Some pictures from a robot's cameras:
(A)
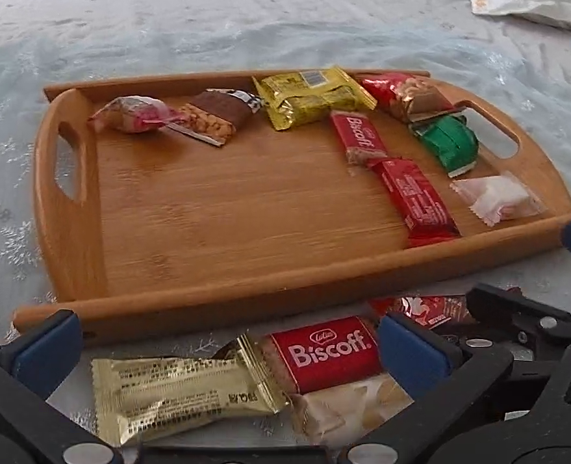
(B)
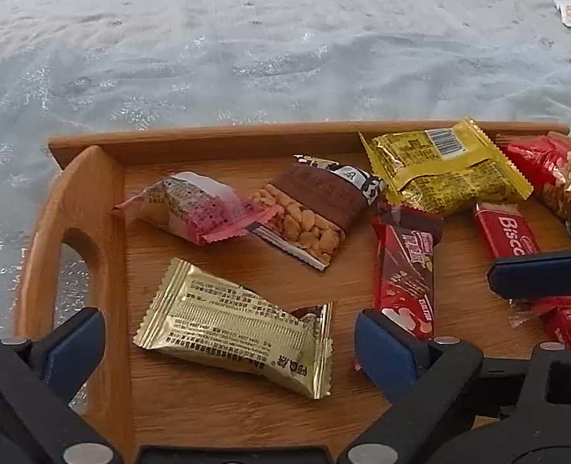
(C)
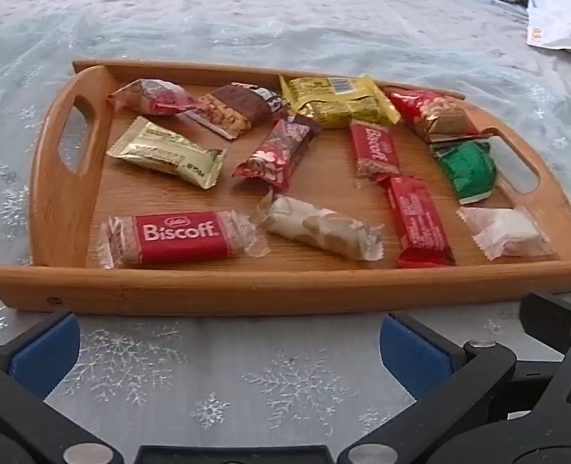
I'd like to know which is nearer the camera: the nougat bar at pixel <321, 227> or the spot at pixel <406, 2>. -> the nougat bar at pixel <321, 227>
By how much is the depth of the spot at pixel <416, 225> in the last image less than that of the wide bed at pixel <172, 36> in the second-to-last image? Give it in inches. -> 6.0 inches
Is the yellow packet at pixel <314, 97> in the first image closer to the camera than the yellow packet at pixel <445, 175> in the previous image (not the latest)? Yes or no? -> no
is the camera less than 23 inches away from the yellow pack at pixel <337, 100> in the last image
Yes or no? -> yes
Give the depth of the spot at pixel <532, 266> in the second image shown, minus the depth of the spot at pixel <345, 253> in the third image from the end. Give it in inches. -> -3.7 inches
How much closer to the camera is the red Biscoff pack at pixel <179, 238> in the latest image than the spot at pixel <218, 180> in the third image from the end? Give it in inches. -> 2.6 inches
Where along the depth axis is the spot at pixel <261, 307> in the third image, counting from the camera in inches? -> 8.9 inches
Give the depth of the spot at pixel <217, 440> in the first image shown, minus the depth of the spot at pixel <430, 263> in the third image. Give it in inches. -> -3.4 inches
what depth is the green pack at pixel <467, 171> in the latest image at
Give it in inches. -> 13.4 inches
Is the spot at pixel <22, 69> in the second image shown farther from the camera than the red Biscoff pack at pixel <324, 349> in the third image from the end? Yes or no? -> yes
